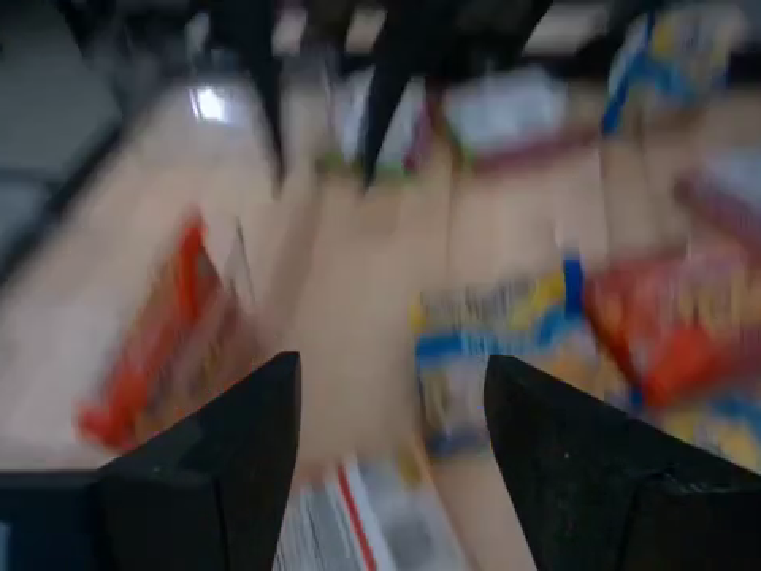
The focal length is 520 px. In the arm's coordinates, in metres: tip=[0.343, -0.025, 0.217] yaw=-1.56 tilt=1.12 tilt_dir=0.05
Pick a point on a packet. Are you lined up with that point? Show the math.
Packet: at (701, 319)
Where the gripper would land if lowered vertically: below the image
Offset right in the image ≈ 0.205 m
Offset up in the image ≈ 0.156 m
Image right, in the arm's axes = (cos(yaw), sin(yaw)) = (cos(-1.56), sin(-1.56)) = (0.011, -1.000)
Image up, in the arm's axes = (-sin(yaw), cos(yaw)) = (1.000, 0.011)
Move = offset right · image right + offset up · image up = 0.205 · (0.011, -1.000) + 0.156 · (1.000, 0.011) = (0.158, -0.203) m
New position = tip + move = (0.343, -0.025) + (0.158, -0.203) = (0.501, -0.228) m
Distance to move = √(0.158² + (-0.203)²) = 0.257 m
Lined up (within 0.02 m)? 0.257 ≥ 0.02, so no
